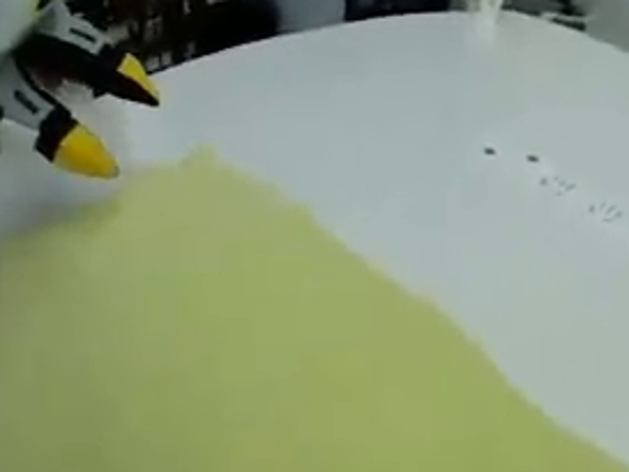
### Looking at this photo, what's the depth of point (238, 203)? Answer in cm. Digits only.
31.7

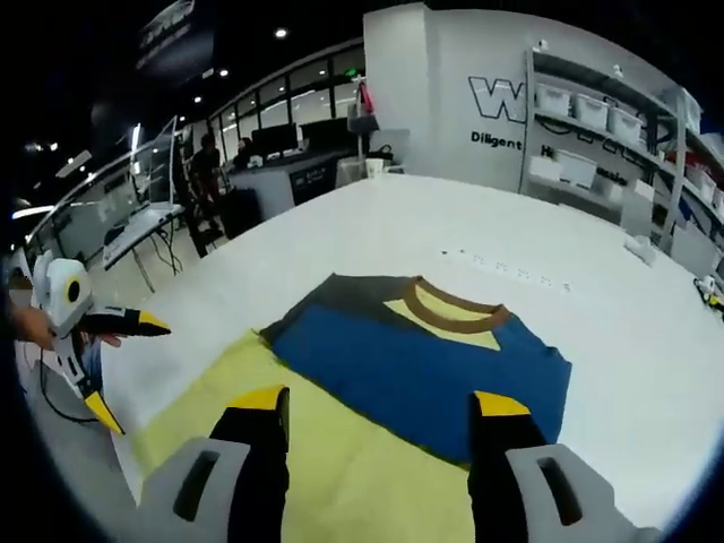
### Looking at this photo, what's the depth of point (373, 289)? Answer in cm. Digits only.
32.9

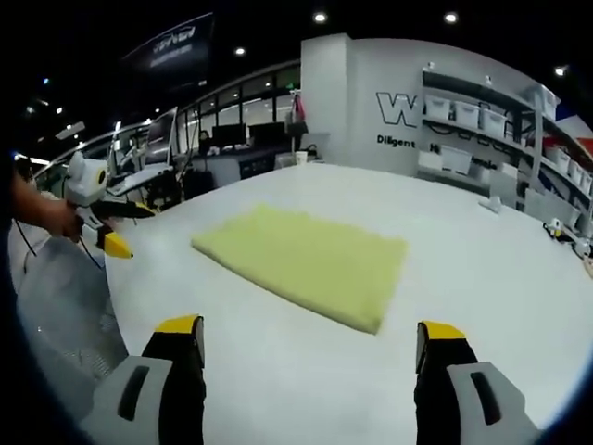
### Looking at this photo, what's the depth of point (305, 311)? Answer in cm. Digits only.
22.3

